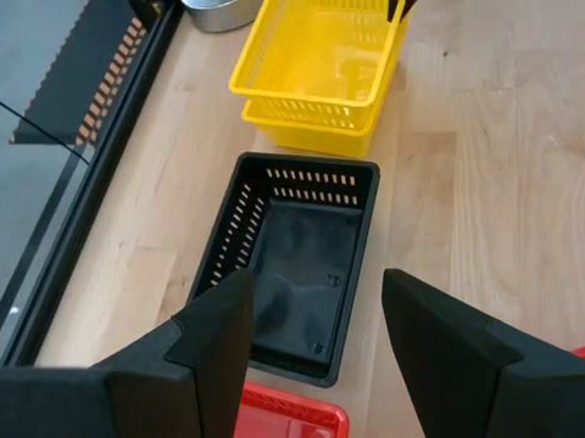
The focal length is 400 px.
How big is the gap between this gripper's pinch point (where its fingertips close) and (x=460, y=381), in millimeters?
47

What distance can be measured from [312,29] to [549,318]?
331 millimetres

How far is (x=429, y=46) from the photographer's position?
0.40 metres

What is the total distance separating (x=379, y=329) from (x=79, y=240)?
0.31 metres

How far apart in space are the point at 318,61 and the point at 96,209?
0.927ft

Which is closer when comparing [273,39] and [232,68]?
[273,39]

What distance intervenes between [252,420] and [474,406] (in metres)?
0.26

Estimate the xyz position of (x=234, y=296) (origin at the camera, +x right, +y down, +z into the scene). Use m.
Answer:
(-0.013, 0.017, 0.087)

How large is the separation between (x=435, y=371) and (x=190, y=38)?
0.53 metres

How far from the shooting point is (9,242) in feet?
5.28

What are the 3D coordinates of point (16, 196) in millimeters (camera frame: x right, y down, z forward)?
(-1240, -102, 1723)

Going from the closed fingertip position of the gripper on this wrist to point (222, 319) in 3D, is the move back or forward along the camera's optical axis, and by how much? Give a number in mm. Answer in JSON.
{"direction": "back", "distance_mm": 35}

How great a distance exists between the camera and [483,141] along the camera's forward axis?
0.34 metres

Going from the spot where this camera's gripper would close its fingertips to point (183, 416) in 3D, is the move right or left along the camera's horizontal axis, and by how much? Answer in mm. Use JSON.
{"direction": "left", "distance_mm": 22}

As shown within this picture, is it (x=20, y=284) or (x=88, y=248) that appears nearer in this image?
(x=88, y=248)

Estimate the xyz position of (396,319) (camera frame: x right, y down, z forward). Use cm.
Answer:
(2.5, 2.4, 9.6)

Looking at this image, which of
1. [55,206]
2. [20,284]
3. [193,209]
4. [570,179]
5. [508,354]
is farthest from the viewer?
[55,206]

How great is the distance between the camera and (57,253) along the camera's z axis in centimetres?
38.5

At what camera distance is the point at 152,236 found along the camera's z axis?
0.39m

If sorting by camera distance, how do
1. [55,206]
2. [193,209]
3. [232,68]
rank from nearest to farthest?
[193,209], [232,68], [55,206]

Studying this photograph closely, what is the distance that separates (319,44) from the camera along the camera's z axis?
40.7cm

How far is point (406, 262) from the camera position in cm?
31.3

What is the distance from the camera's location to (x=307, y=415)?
0.25 metres

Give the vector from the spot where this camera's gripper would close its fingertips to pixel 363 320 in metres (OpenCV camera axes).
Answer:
(0.047, 0.057, 0.192)

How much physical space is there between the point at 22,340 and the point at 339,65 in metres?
0.41

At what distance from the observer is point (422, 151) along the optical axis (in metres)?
0.35

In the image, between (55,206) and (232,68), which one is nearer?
(232,68)
